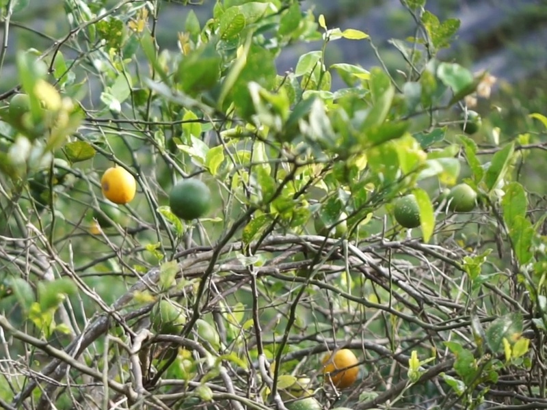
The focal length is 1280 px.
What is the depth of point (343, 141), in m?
1.230
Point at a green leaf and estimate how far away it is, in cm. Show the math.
Location: (518, 221)
Endpoints: (511, 182), (526, 264)
Span in pixels = √((526 − 511)² + (264 − 182)²) = 83 px
True span ≈ 9.6 cm
Distance = focal length × true span / span in pixels = 1280 × 9.6 / 83 = 148.0 cm
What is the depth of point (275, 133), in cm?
124.0
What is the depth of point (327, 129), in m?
1.229
